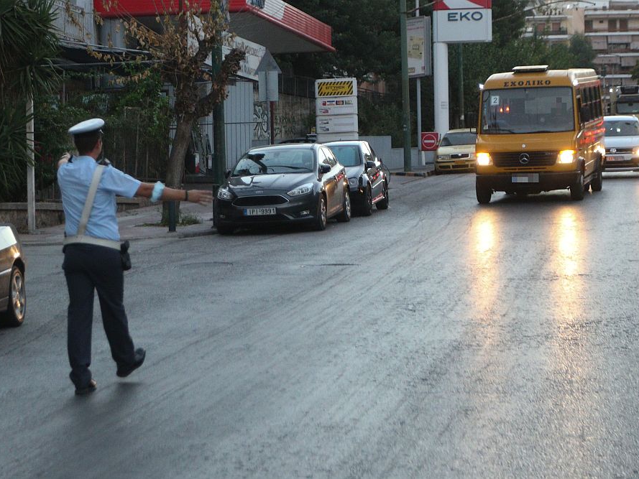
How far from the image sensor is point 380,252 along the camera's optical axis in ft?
50.2

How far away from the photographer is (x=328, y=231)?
19171 millimetres

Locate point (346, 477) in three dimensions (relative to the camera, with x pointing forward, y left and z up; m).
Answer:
(5.19, -0.12, -1.06)

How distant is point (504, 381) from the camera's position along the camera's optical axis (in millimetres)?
7228

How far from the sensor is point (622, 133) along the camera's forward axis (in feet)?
104

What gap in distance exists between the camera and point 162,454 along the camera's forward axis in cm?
564

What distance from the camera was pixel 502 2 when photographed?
72213 mm

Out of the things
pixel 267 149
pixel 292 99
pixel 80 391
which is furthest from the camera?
pixel 292 99

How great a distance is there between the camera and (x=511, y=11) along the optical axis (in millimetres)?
73581

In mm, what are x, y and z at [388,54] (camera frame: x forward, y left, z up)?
(53692, -3190, 8539)

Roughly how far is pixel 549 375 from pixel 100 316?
15.6ft

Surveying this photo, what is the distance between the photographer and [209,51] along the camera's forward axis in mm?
21300

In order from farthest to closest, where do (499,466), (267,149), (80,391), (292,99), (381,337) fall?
(292,99) > (267,149) > (381,337) > (80,391) > (499,466)

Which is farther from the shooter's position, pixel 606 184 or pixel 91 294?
pixel 606 184

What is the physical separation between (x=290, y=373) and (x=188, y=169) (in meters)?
27.7

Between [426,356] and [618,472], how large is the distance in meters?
2.97

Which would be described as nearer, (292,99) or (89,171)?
(89,171)

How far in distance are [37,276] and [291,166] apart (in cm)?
680

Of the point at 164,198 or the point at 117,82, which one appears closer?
the point at 164,198

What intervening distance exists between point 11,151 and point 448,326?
13.1 meters

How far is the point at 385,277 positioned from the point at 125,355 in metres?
5.52

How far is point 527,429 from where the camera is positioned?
6030mm

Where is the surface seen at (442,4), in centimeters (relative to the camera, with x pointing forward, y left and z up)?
(5495, -582, 1112)
